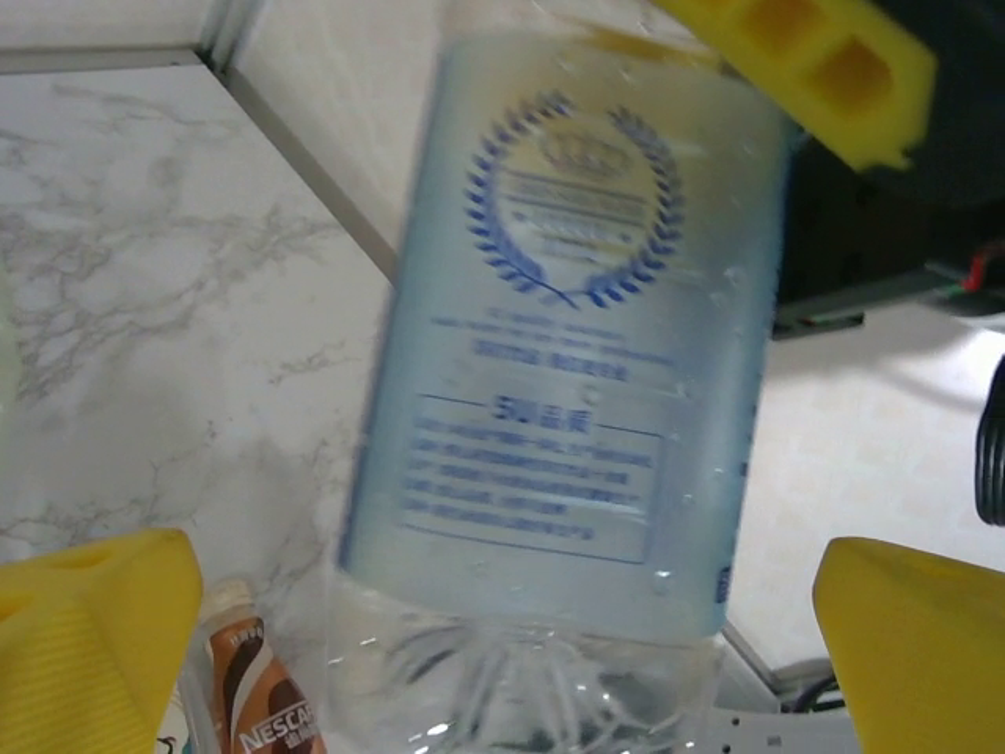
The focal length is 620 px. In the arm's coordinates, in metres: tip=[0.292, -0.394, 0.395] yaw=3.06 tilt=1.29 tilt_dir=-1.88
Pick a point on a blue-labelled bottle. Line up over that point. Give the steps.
Blue-labelled bottle: pixel (536, 561)
Where the gripper would land: (506, 566)
Gap right in the image ≈ -0.006 m, ignoring height (the point only appears right of the landing spot because of the viewpoint)
Gap up in the image ≈ -0.007 m
Image right, in the arm's axes = (cos(yaw), sin(yaw)) = (cos(3.06), sin(3.06)) = (-0.997, 0.082)
Image up, in the arm's axes = (-sin(yaw), cos(yaw)) = (-0.082, -0.997)
Move = gap right × image right + gap up × image up = -0.006 × (-0.997, 0.082) + (-0.007) × (-0.082, -0.997) = (0.007, 0.006) m
Target = tip + move = (0.292, -0.394) + (0.007, 0.006) = (0.299, -0.388) m
Length of the move = √(0.007² + 0.006²) = 0.009 m
Lined up to begin with (within 0.02 m)? 0.009 < 0.02, so yes
